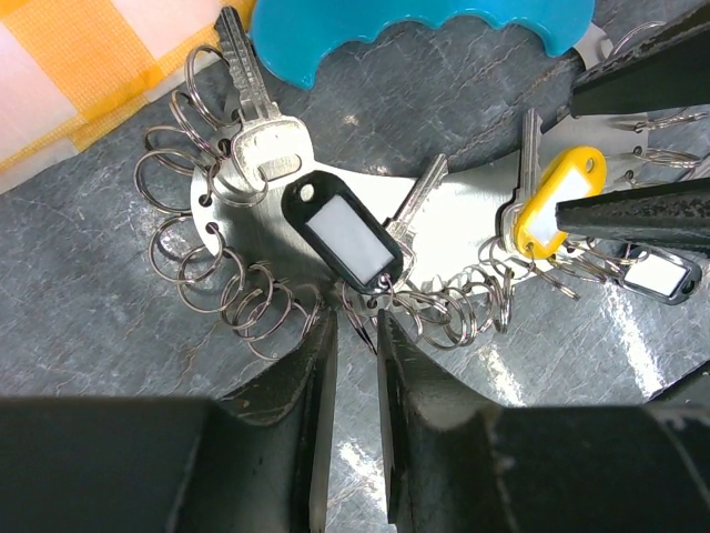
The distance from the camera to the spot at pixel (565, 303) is 18.6 cm.
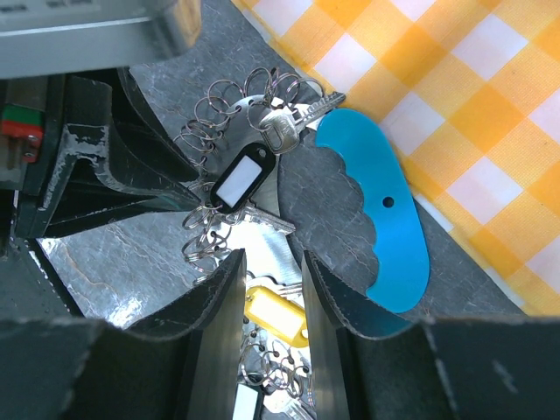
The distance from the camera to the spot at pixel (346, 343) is 6.0 cm.
